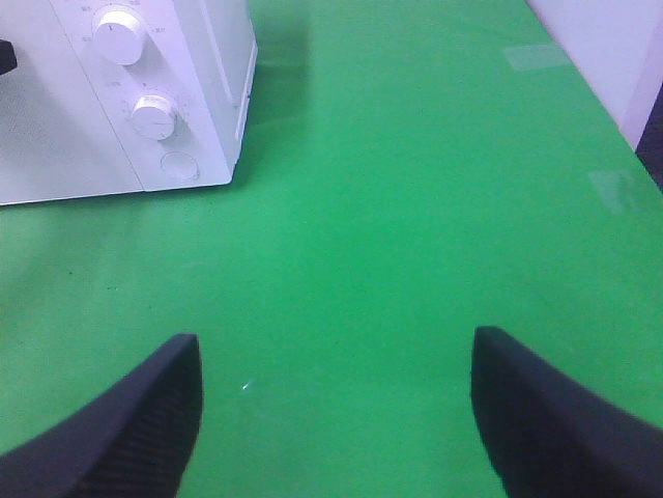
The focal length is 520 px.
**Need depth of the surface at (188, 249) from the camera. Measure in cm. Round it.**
50 centimeters

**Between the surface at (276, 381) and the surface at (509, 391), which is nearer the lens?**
the surface at (509, 391)

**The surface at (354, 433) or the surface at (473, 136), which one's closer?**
the surface at (354, 433)

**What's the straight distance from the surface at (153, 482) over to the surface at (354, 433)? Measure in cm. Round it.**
30 centimeters

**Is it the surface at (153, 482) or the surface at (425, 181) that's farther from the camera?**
the surface at (425, 181)

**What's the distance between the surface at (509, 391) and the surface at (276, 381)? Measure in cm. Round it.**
32 centimeters

